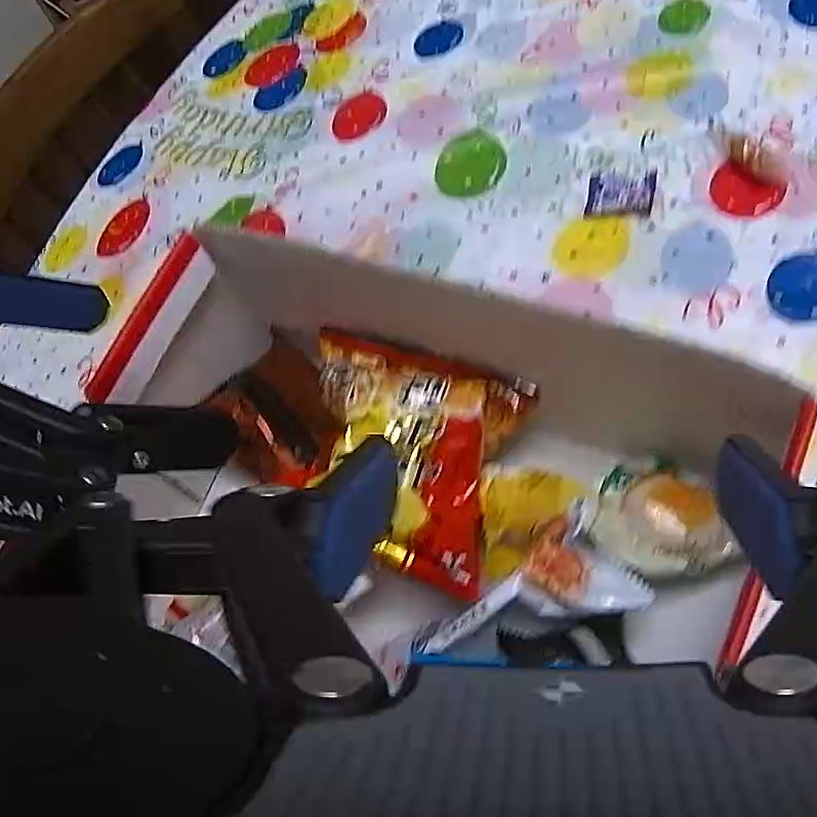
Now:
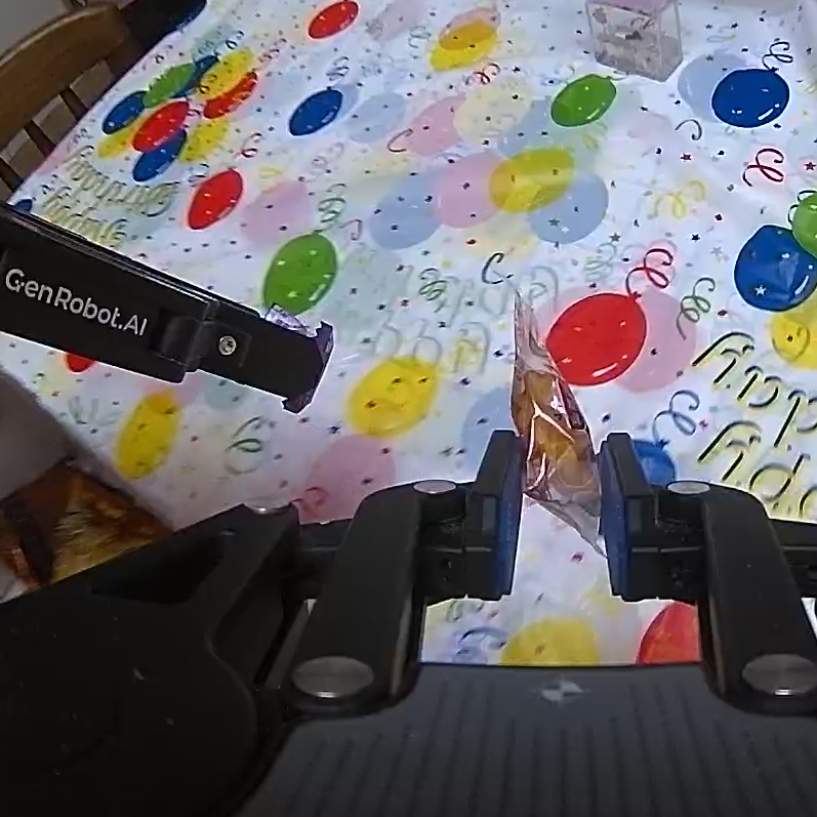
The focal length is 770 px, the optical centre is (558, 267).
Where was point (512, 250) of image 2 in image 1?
[660, 128]
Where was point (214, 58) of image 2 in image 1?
[311, 6]
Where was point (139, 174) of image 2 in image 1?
[264, 106]
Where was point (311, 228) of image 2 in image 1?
[470, 127]
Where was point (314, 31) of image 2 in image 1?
out of view
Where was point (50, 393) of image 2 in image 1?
hidden
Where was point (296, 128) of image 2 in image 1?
[424, 53]
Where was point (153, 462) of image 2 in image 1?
hidden
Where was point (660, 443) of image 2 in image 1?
out of view
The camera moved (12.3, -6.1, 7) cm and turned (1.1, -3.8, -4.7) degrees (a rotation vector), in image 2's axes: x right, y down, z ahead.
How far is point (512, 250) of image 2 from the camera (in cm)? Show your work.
In image 1: (660, 128)
Lens distortion: small
Corrected for the turn = (660, 128) rotated by (-1.1, 3.8, 4.7) degrees = (723, 153)
Shift in x = 723 − 512 = 211 px
Pixels from centre = 723 − 558 = 165 px
Depth = (focal length × move right − pixels from centre × move ahead) ÷ shift = (770 × 12.3 − 165 × 7) ÷ 211 = (9471 − 1155) ÷ 211 = 8316 ÷ 211 = 39.4 cm
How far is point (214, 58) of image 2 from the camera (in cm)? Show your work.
In image 1: (311, 6)
Lens distortion: too large to triangulate
Depth by eye ≈ 55.6 cm
